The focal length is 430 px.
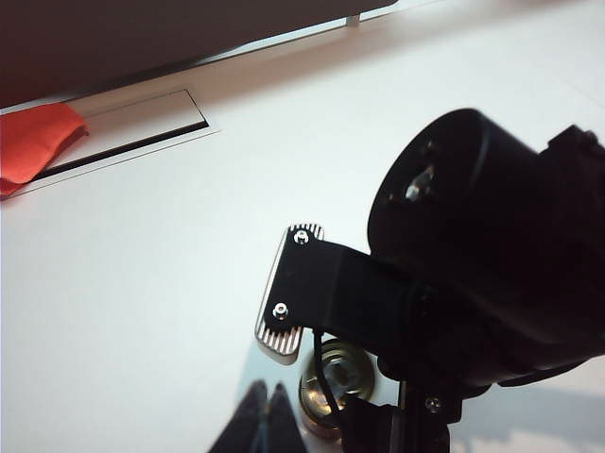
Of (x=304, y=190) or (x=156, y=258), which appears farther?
(x=304, y=190)

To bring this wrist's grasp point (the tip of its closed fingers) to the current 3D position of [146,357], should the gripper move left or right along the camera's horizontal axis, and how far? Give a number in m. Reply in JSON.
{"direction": "left", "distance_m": 0.140}

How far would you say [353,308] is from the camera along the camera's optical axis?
21.6 cm

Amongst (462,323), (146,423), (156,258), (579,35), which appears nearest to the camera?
(462,323)

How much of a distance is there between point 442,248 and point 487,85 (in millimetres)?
601

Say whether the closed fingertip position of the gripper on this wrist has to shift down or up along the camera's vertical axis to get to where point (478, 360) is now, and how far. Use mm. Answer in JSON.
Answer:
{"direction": "down", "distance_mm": 24}

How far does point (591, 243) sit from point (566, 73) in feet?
2.209

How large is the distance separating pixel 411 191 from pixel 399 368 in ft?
0.357

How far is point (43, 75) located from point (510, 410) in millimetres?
658

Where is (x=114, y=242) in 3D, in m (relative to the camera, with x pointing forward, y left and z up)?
(0.466, 0.212, -0.016)

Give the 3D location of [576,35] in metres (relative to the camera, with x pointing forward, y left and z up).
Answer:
(0.748, -0.463, 0.336)

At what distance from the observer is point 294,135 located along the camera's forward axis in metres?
0.577

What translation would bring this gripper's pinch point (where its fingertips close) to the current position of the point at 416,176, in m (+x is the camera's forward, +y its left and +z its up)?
(0.063, -0.048, 0.057)

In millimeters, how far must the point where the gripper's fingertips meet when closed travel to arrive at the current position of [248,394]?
300

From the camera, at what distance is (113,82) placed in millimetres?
642

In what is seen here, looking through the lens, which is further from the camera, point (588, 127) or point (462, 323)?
point (588, 127)

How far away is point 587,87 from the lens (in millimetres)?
655

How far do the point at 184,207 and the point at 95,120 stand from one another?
0.696ft

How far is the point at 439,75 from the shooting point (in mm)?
667

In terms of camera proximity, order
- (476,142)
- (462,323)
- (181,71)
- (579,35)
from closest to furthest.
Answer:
(476,142) → (462,323) → (181,71) → (579,35)

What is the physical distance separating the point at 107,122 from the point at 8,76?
124mm

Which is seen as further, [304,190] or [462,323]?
[304,190]

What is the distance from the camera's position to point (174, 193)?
51.0cm

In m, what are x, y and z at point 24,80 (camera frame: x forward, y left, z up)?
(0.555, 0.370, 0.190)

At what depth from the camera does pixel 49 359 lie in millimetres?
388

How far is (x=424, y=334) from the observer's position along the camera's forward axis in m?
0.217

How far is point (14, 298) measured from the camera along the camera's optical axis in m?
0.423
